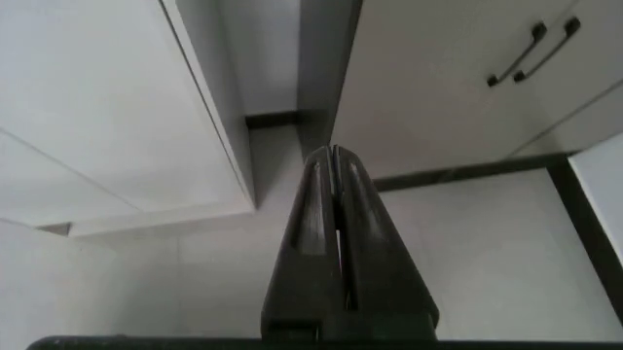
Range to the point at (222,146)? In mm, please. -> 641 mm.
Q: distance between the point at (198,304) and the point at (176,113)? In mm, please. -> 689 mm.
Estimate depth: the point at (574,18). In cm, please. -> 51.5 cm.
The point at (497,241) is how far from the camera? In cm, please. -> 112.0 cm.
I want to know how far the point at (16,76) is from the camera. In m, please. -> 0.385 m.
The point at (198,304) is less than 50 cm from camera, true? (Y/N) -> N.
